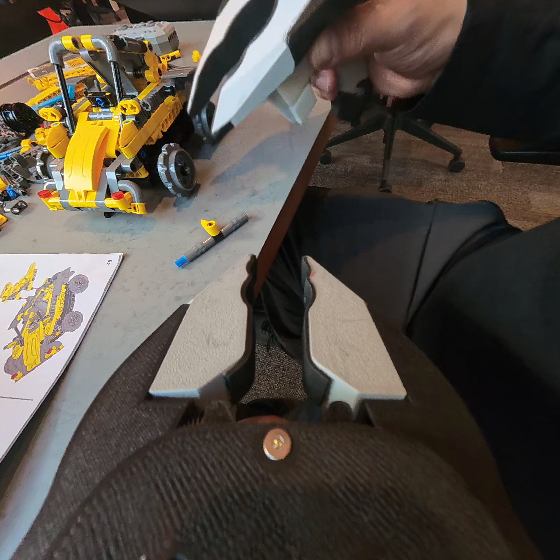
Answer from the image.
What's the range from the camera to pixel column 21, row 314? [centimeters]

Approximately 16.1cm.

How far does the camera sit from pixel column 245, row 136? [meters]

Roughly 0.249m.

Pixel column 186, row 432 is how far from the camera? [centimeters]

5.2cm, roughly.

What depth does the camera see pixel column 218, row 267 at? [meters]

0.165m from the camera.

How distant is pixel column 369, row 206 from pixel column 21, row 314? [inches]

Straight line: 13.5in.

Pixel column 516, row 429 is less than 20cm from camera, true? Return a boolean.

True

